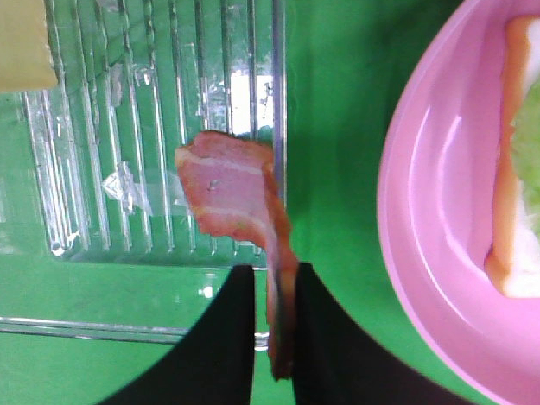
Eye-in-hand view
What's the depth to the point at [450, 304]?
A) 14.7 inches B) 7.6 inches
B)
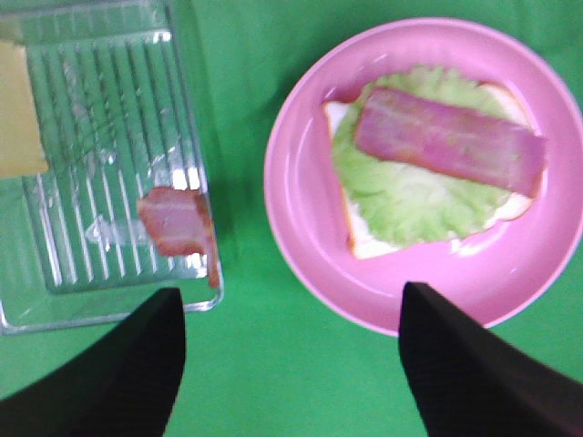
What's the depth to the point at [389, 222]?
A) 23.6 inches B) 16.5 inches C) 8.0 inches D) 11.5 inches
D)
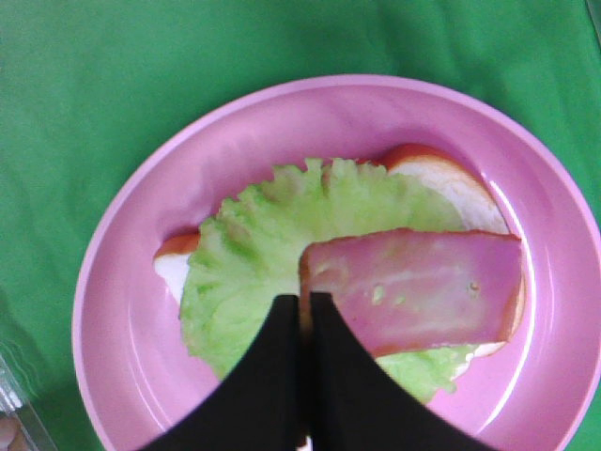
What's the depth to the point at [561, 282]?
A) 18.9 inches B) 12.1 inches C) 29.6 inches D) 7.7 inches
D)
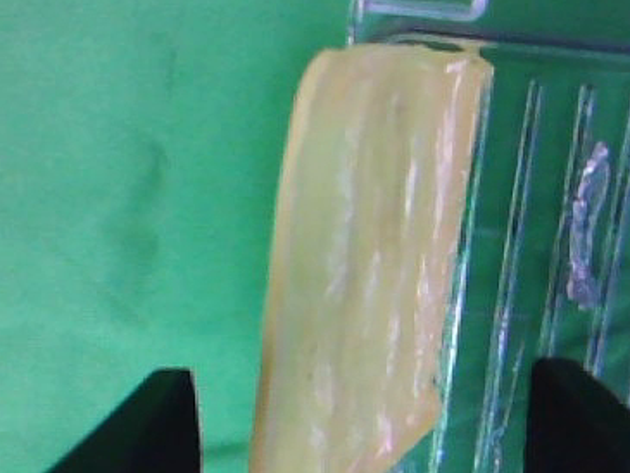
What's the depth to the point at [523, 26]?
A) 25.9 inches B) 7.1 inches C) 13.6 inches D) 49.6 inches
B)
